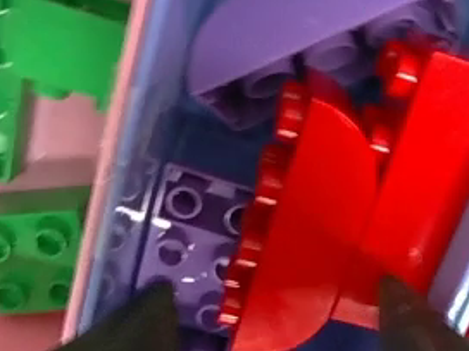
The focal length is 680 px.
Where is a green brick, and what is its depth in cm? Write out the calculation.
Position in the image: (26, 233)
Opposite edges: (28, 192), (37, 312)
Apparent size = √((37 - 28)² + (312 - 192)²) = 120 px
True size ≈ 3.5 cm
Distance = focal length × true size / apparent size = 680 × 3.5 / 120 = 19.8 cm
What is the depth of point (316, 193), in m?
0.145
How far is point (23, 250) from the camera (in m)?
0.191
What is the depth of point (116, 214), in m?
0.141
